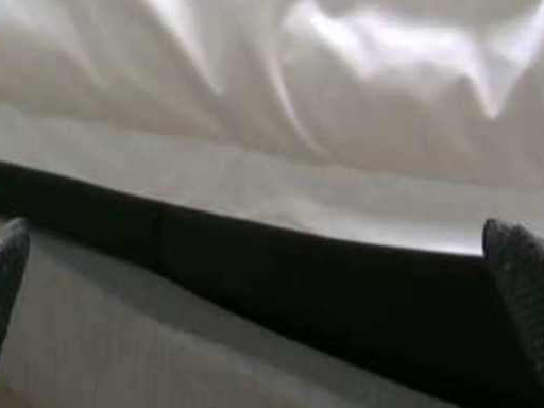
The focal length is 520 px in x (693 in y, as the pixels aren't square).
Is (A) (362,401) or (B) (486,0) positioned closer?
(B) (486,0)

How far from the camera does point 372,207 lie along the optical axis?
0.350m

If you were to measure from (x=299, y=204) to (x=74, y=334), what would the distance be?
24.0cm

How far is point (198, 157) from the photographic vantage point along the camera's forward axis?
0.367 meters

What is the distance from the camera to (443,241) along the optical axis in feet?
1.095

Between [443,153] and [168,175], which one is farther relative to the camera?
[168,175]

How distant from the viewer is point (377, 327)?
0.388 metres

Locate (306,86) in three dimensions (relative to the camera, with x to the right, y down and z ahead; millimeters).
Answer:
(21, -55, 334)

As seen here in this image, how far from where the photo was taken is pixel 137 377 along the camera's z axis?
1.423 ft

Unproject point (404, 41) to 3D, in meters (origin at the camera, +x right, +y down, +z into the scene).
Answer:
(0.076, -0.071, 0.315)

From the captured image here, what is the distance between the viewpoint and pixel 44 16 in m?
0.349

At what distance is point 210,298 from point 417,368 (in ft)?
0.550

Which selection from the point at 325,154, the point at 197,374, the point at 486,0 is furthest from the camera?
the point at 197,374

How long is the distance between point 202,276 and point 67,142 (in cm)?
13.8

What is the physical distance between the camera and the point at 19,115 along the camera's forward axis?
383 mm

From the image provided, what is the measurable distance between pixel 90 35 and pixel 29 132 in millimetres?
88

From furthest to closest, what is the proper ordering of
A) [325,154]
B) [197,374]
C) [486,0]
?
[197,374]
[325,154]
[486,0]

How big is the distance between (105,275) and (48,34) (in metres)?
0.164

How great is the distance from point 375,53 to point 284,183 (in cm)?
8.8

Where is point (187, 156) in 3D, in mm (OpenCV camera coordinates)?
(-61, -25, 368)

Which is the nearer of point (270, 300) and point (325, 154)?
point (325, 154)

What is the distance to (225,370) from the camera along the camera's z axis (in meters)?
0.393

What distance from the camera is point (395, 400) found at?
1.224ft
